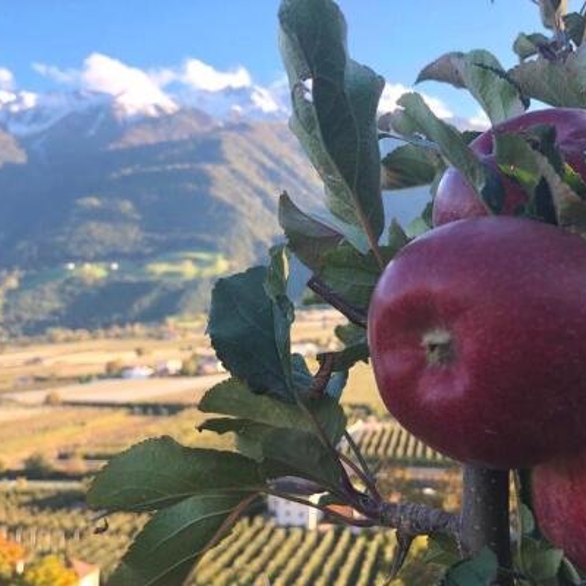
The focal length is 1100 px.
Checking the green leaf at (169, 476) against the red apple at (503, 340), the one with less depth is the red apple.
As the crow flies, the red apple at (503, 340) to the green leaf at (169, 476) is 0.15 metres.
